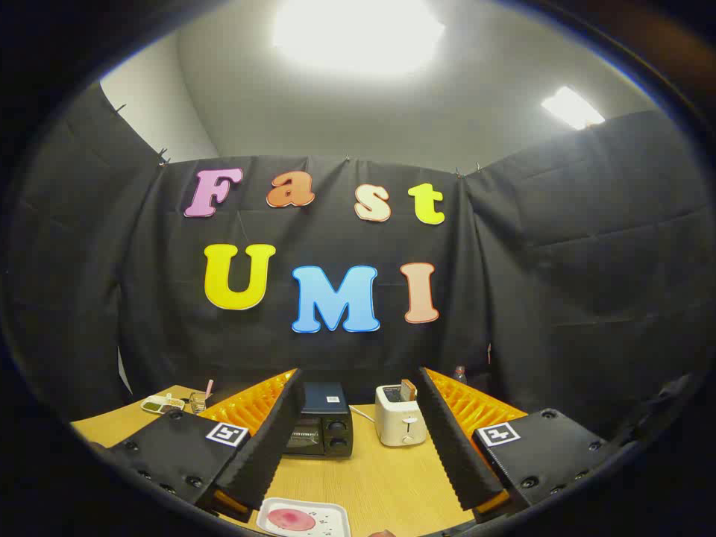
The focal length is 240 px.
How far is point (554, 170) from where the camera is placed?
63.5 centimetres

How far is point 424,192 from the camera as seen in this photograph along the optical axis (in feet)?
3.757

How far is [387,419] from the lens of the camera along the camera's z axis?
1.521 ft

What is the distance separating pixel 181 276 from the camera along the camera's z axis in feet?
2.677

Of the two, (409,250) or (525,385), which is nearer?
(525,385)

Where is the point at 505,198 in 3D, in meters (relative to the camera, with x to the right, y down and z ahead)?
(0.682, -0.378, 0.923)

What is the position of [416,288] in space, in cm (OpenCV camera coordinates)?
(25.2, 9.8, 101.5)

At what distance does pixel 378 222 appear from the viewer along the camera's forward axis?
1.061m

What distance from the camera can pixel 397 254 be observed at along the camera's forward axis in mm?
1040

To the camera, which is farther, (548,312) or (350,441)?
(548,312)

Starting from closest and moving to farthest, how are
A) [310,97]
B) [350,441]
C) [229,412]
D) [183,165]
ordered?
[229,412]
[350,441]
[183,165]
[310,97]

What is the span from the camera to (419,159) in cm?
212.2

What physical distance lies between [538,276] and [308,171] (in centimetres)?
114.9

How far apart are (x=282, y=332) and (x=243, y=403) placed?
0.836m

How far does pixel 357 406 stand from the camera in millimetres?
771

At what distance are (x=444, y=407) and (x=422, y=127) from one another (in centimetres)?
240.6

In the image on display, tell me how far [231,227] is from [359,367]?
0.853 m

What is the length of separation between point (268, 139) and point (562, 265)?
8.537 ft

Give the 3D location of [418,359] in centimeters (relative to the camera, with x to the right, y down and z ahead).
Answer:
(25.8, 45.4, 95.0)

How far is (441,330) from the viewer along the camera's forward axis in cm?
100.3

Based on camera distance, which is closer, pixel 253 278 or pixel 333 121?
pixel 253 278

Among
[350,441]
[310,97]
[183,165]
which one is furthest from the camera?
[310,97]

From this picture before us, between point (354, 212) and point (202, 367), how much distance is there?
101.9 centimetres
